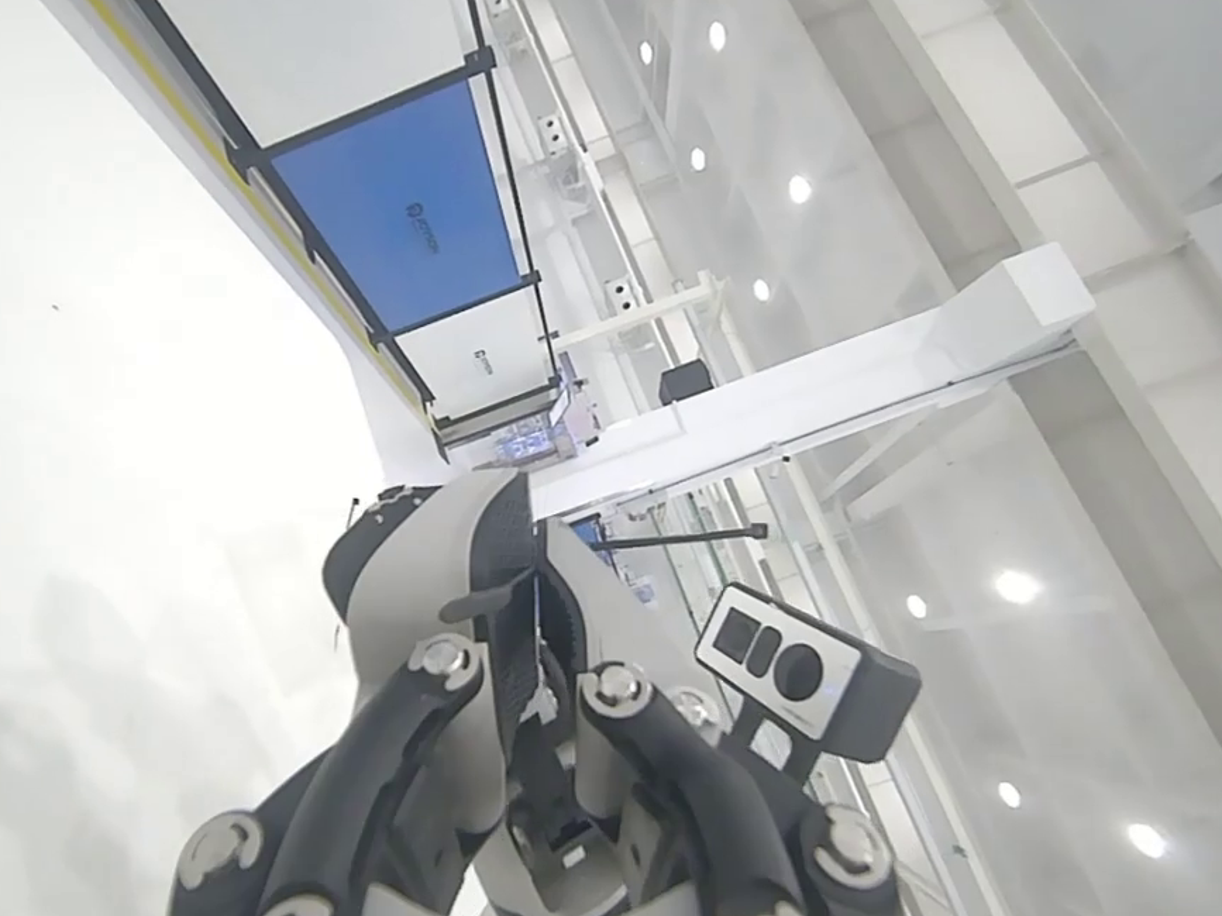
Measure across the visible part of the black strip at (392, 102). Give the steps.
Real span ≈ 69.5 cm
Endpoints: (277, 156), (494, 55)
Span in pixels = sqrt((494 - 277)^2 + (156 - 55)^2) = 239 px
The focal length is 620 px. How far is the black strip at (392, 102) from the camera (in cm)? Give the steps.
Distance from the camera = focal length * real span / span in pixels = 620 * 69.5 / 239 = 180.3 cm
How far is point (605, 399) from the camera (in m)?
4.65
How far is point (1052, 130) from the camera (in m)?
2.98
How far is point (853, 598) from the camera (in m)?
4.45
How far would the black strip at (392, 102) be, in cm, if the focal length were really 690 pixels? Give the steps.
Distance from the camera = focal length * real span / span in pixels = 690 * 69.5 / 239 = 200.6 cm
